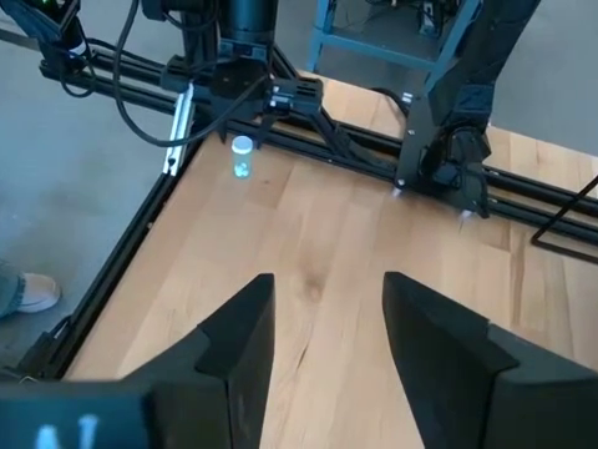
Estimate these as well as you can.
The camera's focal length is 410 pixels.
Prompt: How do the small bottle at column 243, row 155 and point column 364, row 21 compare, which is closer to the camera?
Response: The small bottle at column 243, row 155.

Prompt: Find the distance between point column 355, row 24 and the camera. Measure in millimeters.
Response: Roughly 2130 millimeters.

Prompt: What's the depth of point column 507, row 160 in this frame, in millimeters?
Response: Roughly 659 millimeters.

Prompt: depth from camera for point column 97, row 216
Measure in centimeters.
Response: Roughly 149.0 centimeters.

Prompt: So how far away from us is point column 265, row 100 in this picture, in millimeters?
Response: Roughly 444 millimeters.

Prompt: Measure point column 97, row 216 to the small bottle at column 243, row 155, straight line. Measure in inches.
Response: Roughly 46.1 inches.

